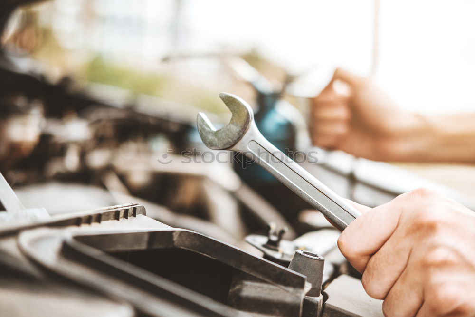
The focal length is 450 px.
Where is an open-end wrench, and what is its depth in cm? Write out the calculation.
Position in the image: (272, 159)
Endpoints: (199, 112), (353, 219)
Size in pixels = √((353 - 199)² + (219 - 112)²) = 188 px
Actual size ≈ 14.5 cm
Depth = focal length × actual size / size in pixels = 450 × 14.5 / 188 = 34.7 cm
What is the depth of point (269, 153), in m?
0.351
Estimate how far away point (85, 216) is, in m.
0.333
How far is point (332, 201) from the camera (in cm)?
34.2
